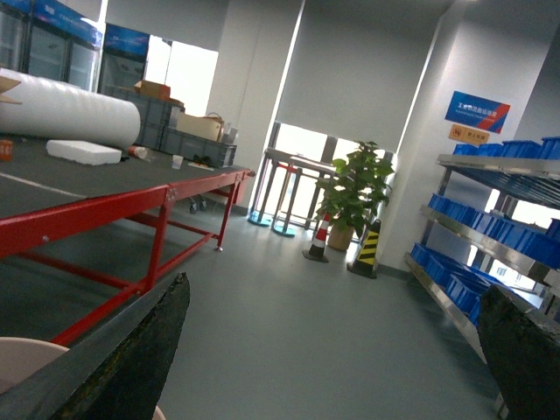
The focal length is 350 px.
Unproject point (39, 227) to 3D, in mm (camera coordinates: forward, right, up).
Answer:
(1071, -761, -23)

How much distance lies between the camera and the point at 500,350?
0.088 m

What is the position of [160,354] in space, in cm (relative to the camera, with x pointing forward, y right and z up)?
(8.5, -3.1, -3.3)

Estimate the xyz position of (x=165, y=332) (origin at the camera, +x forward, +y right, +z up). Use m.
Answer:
(0.085, -0.029, -0.028)

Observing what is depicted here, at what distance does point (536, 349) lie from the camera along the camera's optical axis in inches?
2.97

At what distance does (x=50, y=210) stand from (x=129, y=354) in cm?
129.1

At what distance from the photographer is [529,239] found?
208.6 cm

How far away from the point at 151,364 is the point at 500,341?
0.279ft

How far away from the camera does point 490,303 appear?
93 mm

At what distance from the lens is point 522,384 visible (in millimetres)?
80

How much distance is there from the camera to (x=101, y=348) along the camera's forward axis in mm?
67

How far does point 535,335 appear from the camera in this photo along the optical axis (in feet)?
0.250

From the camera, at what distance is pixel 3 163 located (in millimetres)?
1474

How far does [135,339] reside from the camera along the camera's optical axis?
72 mm
